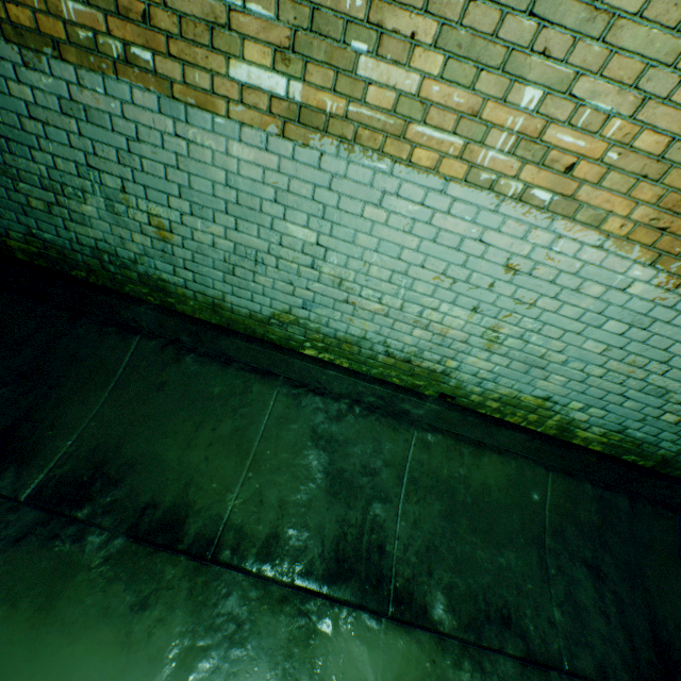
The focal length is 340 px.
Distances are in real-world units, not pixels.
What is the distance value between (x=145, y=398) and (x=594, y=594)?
386cm

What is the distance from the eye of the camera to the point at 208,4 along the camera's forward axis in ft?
5.10

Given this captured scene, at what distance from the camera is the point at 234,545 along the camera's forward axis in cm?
231

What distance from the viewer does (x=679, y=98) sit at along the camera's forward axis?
1.43 metres

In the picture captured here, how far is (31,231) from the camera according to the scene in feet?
8.72

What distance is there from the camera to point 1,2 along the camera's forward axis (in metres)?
1.72

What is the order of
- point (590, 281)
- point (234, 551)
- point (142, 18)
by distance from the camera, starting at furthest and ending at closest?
1. point (234, 551)
2. point (590, 281)
3. point (142, 18)

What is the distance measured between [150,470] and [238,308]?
1365 mm

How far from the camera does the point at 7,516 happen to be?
7.25ft

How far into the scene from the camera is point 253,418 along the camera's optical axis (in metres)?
2.82

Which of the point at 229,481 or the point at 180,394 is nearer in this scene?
the point at 229,481

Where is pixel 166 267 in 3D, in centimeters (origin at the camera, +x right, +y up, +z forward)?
(-134, 56, 263)

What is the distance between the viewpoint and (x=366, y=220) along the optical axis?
2.08 meters

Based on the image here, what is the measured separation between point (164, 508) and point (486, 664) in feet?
7.99

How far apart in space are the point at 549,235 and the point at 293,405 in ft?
7.17

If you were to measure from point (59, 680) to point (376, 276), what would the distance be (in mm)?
2862

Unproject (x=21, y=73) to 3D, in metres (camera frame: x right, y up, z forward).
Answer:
(-1.80, 1.51, 1.92)

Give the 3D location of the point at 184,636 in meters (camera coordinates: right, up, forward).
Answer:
(-0.93, -1.76, 2.02)

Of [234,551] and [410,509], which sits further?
[410,509]

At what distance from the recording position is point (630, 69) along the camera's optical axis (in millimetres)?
1404

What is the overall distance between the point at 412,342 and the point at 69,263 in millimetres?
2858

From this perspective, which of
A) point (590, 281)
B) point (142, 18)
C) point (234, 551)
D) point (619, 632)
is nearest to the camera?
point (142, 18)

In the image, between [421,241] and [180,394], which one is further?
[180,394]
